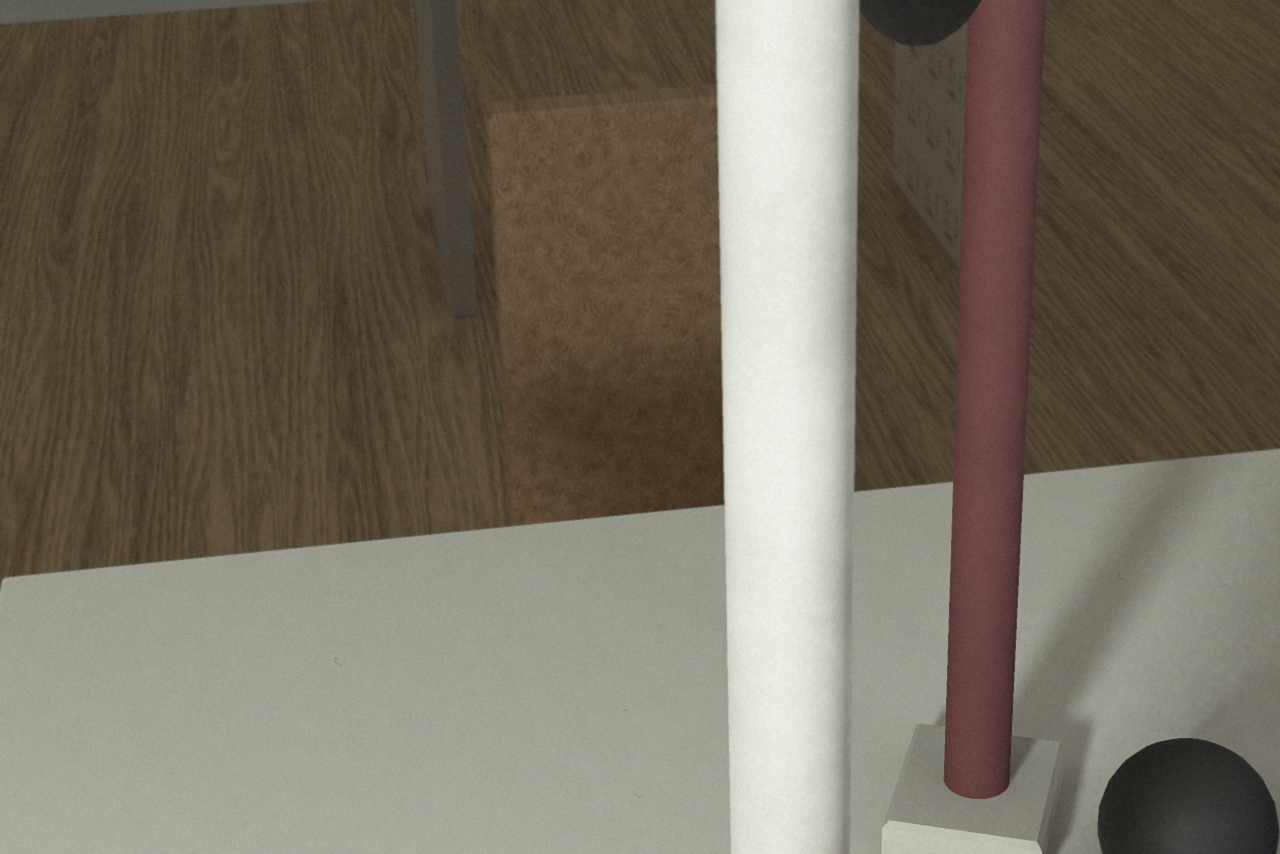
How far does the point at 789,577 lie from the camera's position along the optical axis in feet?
1.416

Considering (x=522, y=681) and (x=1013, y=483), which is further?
(x=522, y=681)

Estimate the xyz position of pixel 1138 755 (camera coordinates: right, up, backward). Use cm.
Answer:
(16.0, -10.5, -73.7)

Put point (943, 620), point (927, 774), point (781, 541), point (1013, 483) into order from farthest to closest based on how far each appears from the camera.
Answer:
point (943, 620) → point (927, 774) → point (1013, 483) → point (781, 541)

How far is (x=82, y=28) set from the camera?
475.8 cm

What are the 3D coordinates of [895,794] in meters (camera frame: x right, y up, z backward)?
(0.087, -0.125, -0.784)

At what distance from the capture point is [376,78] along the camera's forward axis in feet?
14.396

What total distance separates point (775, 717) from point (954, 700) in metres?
0.333

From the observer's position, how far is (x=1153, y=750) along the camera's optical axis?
734 mm

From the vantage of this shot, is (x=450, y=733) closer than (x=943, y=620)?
Yes

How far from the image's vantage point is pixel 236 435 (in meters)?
3.020

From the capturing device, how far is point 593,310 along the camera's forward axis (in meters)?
2.033

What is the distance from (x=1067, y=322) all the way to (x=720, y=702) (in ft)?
8.127

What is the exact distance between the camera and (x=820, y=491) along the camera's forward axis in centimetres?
42.5

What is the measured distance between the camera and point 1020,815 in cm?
77.0

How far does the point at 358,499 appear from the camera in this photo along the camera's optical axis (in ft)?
9.343

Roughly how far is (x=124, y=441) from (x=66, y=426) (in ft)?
0.331

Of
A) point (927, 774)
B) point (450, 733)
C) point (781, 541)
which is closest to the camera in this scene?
point (781, 541)

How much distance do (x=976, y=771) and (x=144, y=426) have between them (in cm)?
240.9

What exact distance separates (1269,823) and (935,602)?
225 millimetres

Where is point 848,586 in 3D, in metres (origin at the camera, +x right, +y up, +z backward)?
(0.040, -0.030, -0.440)

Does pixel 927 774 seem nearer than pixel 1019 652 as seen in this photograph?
Yes
